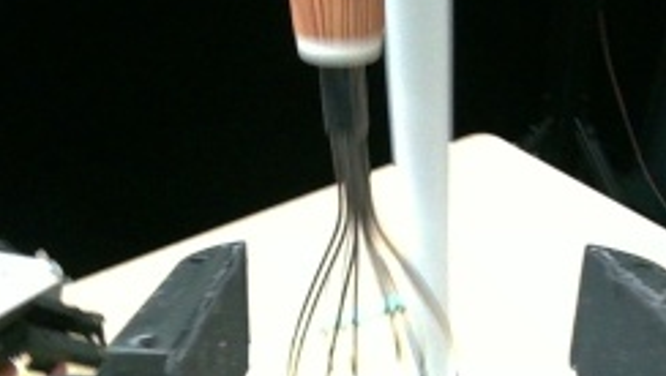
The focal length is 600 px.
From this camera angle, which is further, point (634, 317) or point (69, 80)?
point (69, 80)

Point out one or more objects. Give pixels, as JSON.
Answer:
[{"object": "whisk", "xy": [364, 309]}]

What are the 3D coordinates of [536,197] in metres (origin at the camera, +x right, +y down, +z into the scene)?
(0.203, 0.010, 0.585)

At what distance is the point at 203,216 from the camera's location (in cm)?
123.9

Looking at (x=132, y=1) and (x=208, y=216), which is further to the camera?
(x=208, y=216)

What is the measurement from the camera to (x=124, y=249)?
3.931ft

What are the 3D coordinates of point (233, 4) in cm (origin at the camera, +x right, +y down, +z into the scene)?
(-17.4, -32.2, 108.2)

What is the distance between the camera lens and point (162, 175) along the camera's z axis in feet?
3.817

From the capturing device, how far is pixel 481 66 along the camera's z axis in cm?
148.3

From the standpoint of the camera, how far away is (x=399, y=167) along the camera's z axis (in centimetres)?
20.2

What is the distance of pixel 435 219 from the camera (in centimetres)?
21.1

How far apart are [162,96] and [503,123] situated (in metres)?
0.913

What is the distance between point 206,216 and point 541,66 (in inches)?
37.12

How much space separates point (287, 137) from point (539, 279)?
32.44 inches

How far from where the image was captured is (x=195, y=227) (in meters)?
1.245

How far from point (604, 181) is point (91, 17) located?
4.084 ft

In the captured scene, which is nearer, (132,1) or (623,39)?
(132,1)

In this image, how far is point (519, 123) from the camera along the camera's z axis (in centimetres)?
162.0
